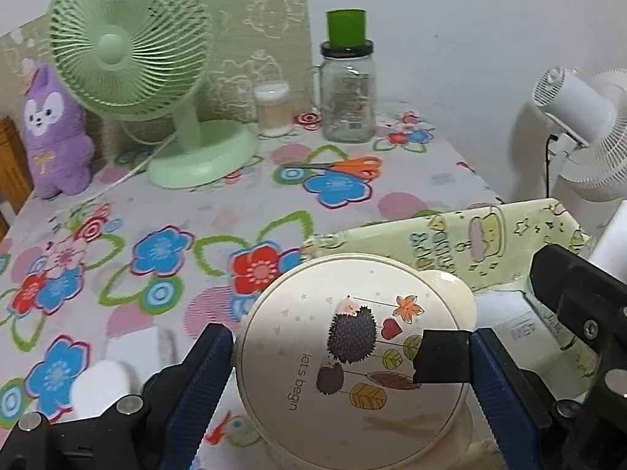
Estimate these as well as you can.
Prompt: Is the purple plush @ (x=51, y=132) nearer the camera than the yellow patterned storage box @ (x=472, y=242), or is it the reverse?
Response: the yellow patterned storage box

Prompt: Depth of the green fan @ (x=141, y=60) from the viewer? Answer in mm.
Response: 317 millimeters

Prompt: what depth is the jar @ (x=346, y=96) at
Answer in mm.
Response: 486 millimeters

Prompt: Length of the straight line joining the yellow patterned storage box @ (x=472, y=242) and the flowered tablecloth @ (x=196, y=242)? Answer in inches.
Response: 11.1 inches

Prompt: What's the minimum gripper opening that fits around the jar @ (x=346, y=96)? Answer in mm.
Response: 78 millimeters

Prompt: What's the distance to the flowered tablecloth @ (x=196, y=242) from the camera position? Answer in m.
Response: 0.384 meters

